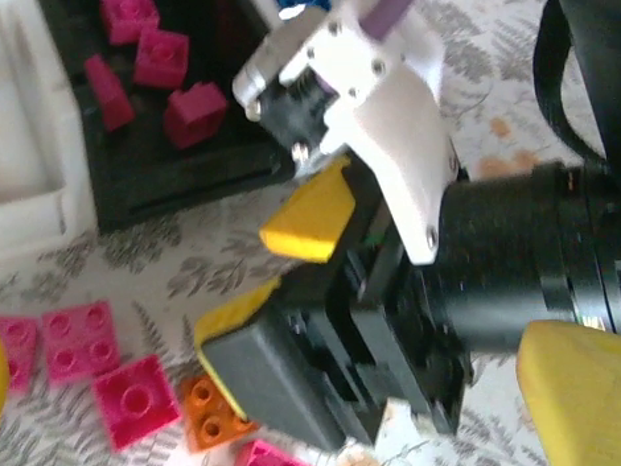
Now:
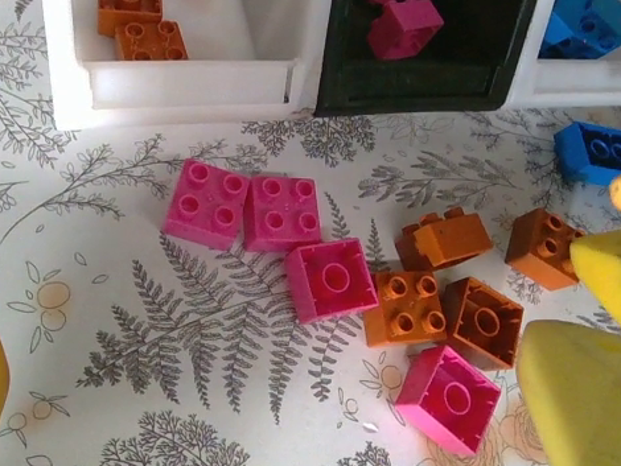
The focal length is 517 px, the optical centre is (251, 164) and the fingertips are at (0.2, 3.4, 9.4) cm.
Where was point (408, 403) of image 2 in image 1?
out of view
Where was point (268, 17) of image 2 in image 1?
[43, 140]
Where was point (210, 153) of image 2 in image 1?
[3, 292]
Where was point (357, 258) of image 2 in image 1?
[157, 373]
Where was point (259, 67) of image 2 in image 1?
[26, 206]
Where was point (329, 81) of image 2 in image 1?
[102, 201]
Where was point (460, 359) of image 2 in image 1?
[272, 449]
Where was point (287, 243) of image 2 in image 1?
[84, 376]
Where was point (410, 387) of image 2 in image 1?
out of view
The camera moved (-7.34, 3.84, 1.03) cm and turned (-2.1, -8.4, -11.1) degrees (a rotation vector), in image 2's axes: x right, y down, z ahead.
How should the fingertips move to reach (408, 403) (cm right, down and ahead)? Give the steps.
In image 1: out of view, so can't triangulate
Depth by eye ~ 21.7 cm
Right of the camera = (x - centre x) * depth / focal length = (408 - 251) * 21.7 / 517 = 6.6 cm
Down from the camera = (y - centre y) * depth / focal length = (403 - 164) * 21.7 / 517 = 10.0 cm
Offset = (right, down, depth) - fingertips = (6.6, 10.0, 21.7) - (0.2, 3.4, 9.4) = (6.4, 6.6, 12.3) cm
Between the fingers? no
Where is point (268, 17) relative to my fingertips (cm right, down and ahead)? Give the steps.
In image 1: (43, 140)
Lens distortion: small
Corrected for the turn = (43, 140) rotated by (2.1, 8.4, 11.1) degrees = (136, 92)
Parallax in x = 136 - 268 = -132 px
Pixels from centre = 136 - 251 = -115 px
Depth = (focal length * move right - pixels from centre * move ahead) / parallax = (517 * (-7.34) - (-115) * 1.03) / (-132) = (-3794.78 - (-118.45)) / (-132) = -3676.33 / (-132) = 27.9 cm
Right of the camera = (x - centre x) * depth / focal length = (268 - 251) * 27.9 / 517 = 0.9 cm
Down from the camera = (y - centre y) * depth / focal length = (17 - 164) * 27.9 / 517 = -7.9 cm
Offset = (right, down, depth) - fingertips = (0.9, -7.9, 27.9) - (0.2, 3.4, 9.4) = (0.7, -11.3, 18.5) cm
Between the fingers? no
